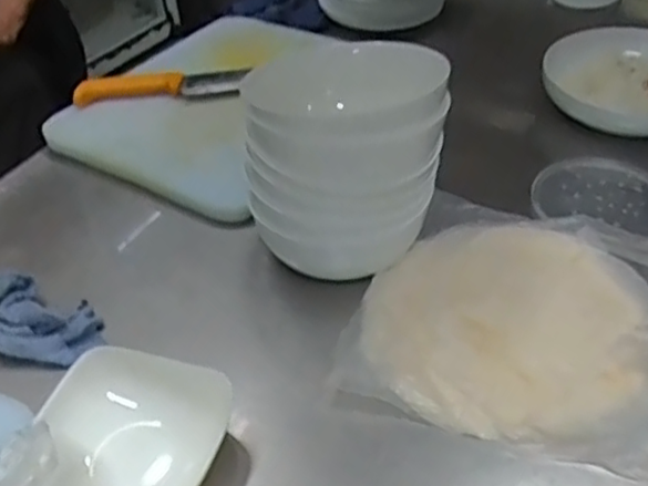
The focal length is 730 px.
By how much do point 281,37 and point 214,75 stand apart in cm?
11.5

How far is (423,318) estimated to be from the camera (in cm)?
65.9

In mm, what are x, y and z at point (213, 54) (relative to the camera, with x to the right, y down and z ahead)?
(-159, -271, 1049)

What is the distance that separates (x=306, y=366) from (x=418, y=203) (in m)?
0.19

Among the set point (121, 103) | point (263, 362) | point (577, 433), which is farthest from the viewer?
point (121, 103)

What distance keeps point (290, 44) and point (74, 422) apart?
2.056ft

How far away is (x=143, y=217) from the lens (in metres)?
0.81

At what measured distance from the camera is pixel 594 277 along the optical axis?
27.20 inches

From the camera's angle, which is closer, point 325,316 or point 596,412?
point 596,412

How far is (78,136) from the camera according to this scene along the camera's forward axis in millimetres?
901

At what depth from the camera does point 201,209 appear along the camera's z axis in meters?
0.82

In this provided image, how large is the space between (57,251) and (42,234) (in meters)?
0.04

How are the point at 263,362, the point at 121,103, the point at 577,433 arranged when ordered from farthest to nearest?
1. the point at 121,103
2. the point at 263,362
3. the point at 577,433

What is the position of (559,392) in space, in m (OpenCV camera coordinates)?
(0.197, 0.125, 0.607)

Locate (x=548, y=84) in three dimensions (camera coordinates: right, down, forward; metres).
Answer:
(0.279, -0.197, 0.902)

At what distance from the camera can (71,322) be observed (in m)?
0.68

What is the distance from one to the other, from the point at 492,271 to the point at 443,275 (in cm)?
4.6

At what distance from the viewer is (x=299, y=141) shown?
23.73 inches

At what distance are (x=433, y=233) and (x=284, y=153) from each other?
0.20m

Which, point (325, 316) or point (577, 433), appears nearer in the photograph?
point (577, 433)

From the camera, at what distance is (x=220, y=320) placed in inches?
28.03

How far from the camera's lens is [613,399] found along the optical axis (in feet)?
1.96

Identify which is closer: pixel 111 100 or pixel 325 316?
pixel 325 316
